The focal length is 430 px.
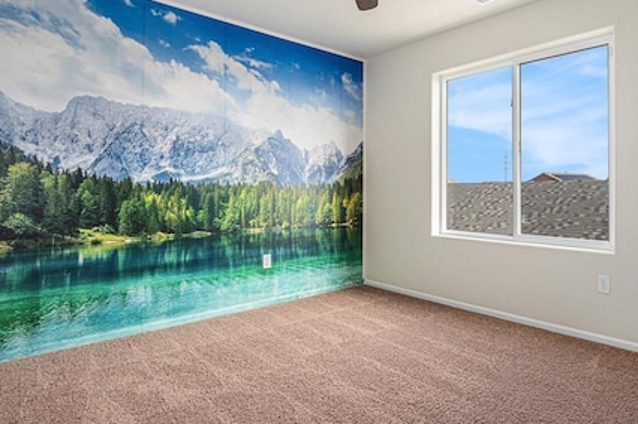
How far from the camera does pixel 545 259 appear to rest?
3.15m

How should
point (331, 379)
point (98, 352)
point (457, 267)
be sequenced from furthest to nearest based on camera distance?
point (457, 267) → point (98, 352) → point (331, 379)

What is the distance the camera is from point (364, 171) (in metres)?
4.90

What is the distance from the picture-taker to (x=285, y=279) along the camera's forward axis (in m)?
4.42

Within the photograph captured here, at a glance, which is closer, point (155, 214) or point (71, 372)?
point (71, 372)

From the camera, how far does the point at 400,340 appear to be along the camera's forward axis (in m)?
3.10

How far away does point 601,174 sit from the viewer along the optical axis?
2907 mm

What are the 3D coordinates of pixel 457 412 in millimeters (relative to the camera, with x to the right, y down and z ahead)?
(689, 979, 2088)

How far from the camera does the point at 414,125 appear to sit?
4257mm

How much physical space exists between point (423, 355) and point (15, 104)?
313 cm

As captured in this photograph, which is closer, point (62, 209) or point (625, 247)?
point (625, 247)

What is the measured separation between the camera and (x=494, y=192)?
3.68 meters

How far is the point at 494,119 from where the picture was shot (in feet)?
12.0

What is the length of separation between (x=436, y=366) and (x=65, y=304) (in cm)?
260

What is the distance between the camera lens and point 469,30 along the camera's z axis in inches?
143

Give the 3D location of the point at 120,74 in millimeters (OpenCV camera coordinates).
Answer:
(-1474, -1056, 3435)

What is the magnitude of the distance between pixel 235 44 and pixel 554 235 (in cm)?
322

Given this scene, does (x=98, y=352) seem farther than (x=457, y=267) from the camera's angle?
No

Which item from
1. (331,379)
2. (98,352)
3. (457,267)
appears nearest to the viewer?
(331,379)

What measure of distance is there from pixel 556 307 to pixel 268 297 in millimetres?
2570

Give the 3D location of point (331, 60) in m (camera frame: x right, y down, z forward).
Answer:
(0.16, -1.64, 4.58)

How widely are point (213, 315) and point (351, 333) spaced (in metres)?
1.32

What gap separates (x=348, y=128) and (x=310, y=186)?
800 mm
